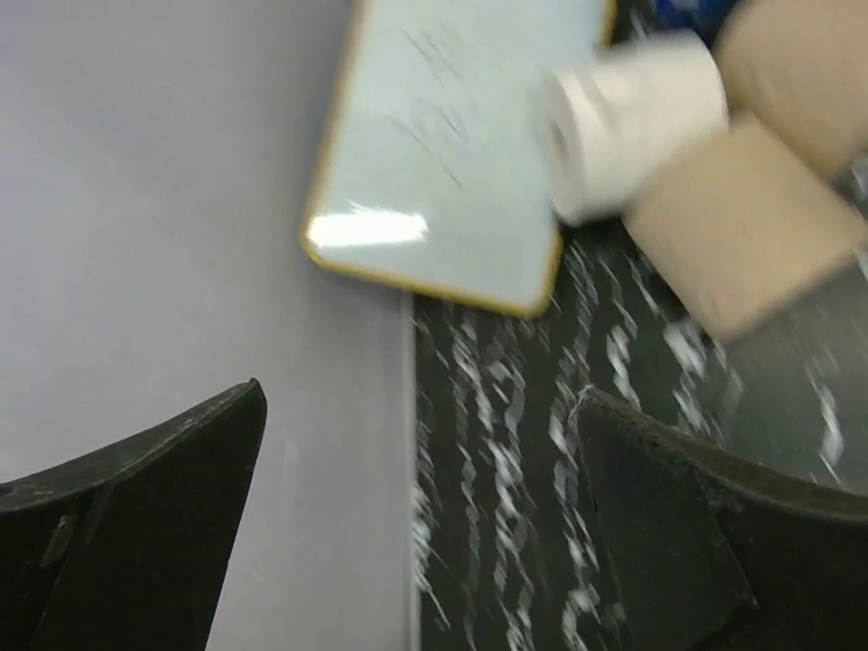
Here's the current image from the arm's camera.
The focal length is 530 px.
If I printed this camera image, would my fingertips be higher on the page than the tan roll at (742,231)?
no

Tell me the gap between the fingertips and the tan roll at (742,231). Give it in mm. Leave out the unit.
275

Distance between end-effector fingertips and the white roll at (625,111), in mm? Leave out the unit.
300

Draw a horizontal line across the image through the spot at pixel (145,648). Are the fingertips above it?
yes

